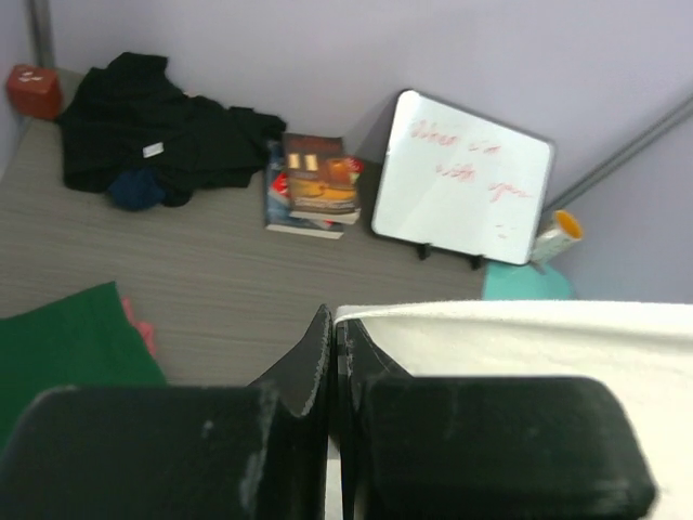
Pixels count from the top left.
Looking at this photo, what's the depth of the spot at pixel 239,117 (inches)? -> 31.4
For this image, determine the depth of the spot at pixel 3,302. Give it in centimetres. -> 53.3
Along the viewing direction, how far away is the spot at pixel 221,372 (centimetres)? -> 60.8
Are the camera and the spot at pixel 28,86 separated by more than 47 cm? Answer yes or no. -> Yes
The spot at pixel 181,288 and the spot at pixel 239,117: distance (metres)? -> 0.352
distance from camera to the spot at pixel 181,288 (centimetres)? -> 64.3
